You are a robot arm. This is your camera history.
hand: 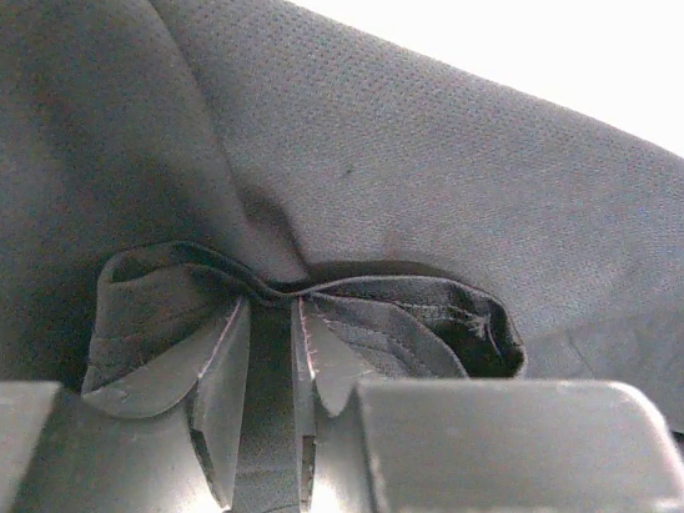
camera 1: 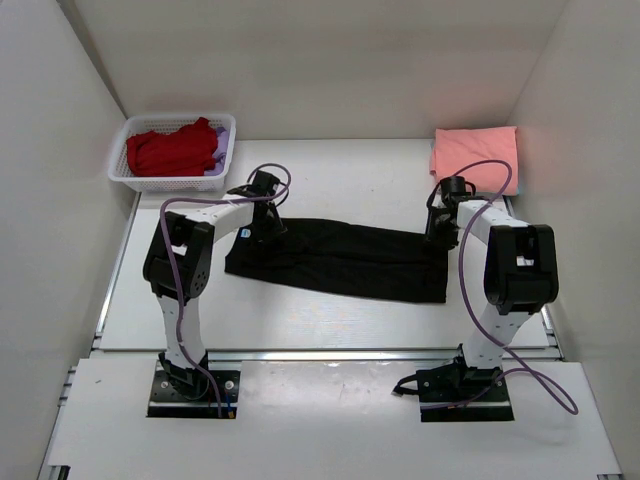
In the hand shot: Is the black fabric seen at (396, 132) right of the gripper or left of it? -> right
